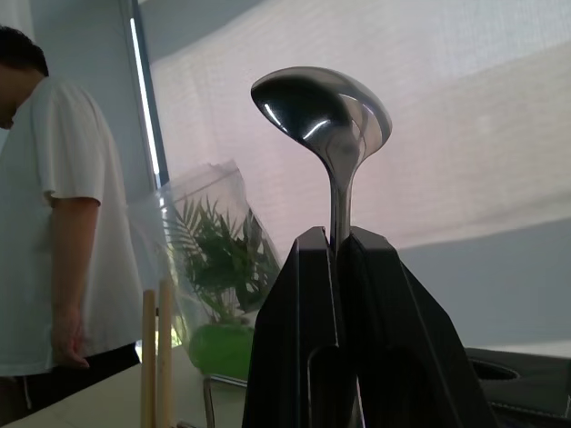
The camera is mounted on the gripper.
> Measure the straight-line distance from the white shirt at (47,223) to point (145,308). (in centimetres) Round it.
approximately 79 centimetres
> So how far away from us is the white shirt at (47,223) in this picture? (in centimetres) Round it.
approximately 86 centimetres
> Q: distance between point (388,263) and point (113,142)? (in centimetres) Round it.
approximately 104 centimetres
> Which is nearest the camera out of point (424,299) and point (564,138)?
point (424,299)
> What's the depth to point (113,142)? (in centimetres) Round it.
approximately 97 centimetres
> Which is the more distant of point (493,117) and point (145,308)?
point (493,117)
